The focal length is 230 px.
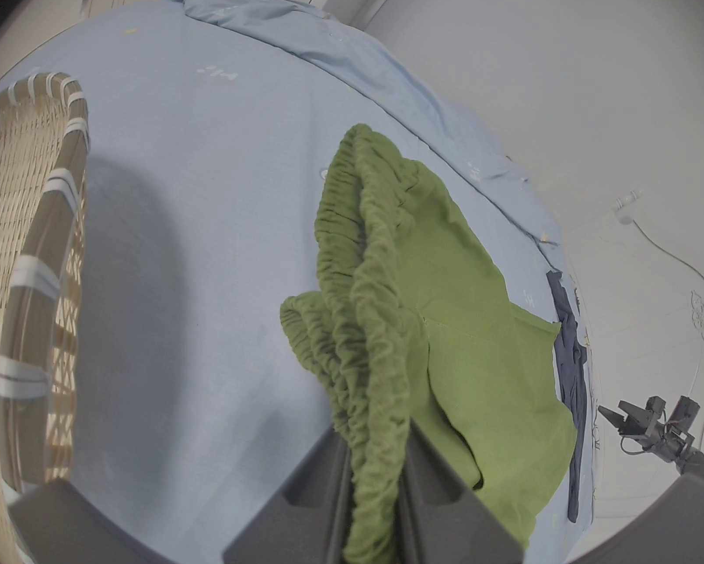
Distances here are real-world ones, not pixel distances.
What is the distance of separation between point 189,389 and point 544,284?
0.730 m

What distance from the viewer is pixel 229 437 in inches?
3.65

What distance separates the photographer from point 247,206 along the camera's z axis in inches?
5.97

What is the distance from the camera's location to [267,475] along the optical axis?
0.092m

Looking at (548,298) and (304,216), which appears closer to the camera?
(304,216)

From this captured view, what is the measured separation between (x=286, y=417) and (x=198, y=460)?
5.3 centimetres

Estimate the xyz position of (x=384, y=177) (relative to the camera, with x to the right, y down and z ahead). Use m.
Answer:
(0.012, -0.042, 0.086)

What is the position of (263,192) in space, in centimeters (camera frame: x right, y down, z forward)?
(-6.8, -6.9, 16.3)

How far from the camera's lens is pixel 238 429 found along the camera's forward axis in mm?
97

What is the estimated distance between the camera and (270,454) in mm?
98

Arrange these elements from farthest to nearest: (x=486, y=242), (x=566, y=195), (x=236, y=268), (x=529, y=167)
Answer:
(x=529, y=167)
(x=566, y=195)
(x=486, y=242)
(x=236, y=268)

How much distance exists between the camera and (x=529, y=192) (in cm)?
54.4

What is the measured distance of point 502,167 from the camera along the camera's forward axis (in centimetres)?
47.3

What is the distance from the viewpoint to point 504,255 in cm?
37.5

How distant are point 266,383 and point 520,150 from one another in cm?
175.7

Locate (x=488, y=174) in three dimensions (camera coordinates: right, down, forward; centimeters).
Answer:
(29.8, -24.6, 42.9)

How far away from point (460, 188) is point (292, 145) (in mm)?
319

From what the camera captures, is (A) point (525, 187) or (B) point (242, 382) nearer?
(B) point (242, 382)

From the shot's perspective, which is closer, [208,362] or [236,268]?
[208,362]

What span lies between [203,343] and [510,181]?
67.7 centimetres

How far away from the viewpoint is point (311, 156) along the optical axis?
0.206 metres

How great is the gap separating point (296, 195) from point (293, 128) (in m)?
0.098

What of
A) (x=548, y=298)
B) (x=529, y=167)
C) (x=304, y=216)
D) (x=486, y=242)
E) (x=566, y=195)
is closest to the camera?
(x=304, y=216)
